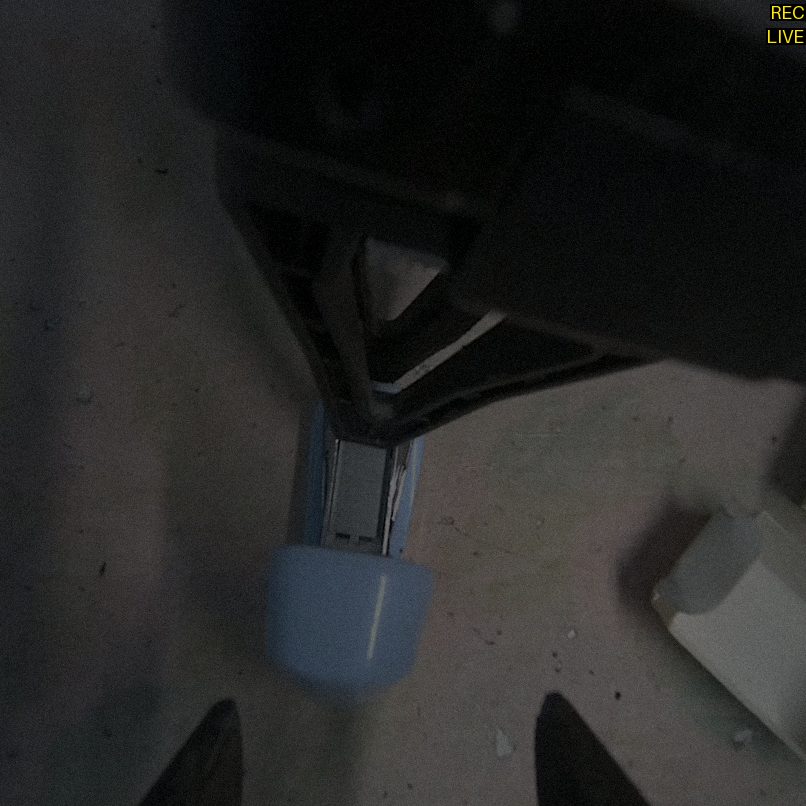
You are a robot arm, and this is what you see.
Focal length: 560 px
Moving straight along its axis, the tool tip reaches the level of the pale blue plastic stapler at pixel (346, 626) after 2 cm.
